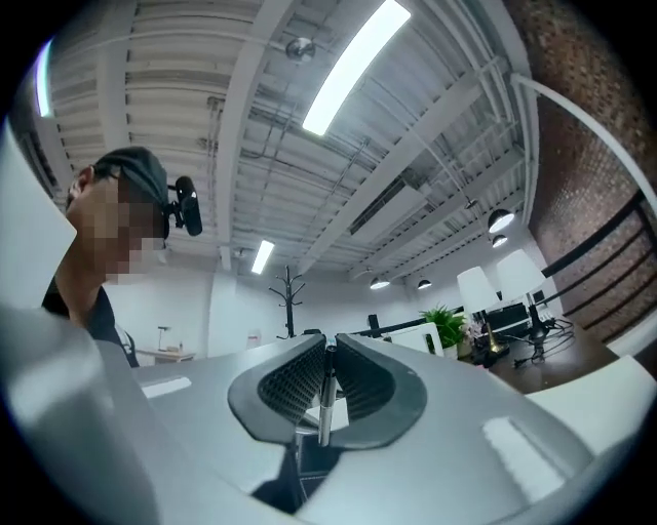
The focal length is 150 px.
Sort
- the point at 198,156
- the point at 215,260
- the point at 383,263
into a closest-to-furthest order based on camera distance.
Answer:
the point at 198,156 < the point at 215,260 < the point at 383,263

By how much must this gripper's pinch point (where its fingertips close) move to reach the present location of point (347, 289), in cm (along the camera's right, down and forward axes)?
(52.4, 78.8, 434.2)

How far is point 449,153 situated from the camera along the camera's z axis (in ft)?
5.993

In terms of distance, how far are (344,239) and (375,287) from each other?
146.5 centimetres

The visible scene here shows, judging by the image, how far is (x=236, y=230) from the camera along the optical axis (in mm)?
2724

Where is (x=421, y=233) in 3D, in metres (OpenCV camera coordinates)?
(2.072, -0.624, 3.193)

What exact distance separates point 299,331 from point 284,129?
3726 millimetres

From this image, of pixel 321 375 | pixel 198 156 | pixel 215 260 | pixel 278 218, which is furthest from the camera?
pixel 215 260

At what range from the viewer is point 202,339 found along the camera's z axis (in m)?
2.548

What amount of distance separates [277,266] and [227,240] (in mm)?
1702

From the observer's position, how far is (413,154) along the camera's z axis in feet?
5.382

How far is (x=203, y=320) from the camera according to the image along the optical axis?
2.729 meters

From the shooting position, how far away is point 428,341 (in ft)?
1.728

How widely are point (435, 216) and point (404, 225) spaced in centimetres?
71.2

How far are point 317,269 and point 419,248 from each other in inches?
120.52

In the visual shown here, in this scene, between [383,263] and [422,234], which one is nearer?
[422,234]

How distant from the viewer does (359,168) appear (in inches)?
81.35

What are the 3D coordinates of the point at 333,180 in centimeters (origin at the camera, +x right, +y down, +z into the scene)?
(5.2, -121.0, 219.9)

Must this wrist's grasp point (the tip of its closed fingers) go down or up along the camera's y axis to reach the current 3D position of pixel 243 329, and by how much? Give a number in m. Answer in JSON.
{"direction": "down", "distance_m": 1.470}

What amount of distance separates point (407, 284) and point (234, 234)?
5.499m

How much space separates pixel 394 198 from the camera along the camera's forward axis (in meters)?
2.264

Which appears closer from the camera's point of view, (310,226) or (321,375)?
(321,375)

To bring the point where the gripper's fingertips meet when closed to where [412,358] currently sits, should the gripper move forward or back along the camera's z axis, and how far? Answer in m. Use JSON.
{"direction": "back", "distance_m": 0.043}

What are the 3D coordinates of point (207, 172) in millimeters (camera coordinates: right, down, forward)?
(-1684, -1221, 1653)

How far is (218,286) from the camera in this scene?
310.3 cm

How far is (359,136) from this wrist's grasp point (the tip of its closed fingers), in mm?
2275

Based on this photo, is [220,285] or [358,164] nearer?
[358,164]
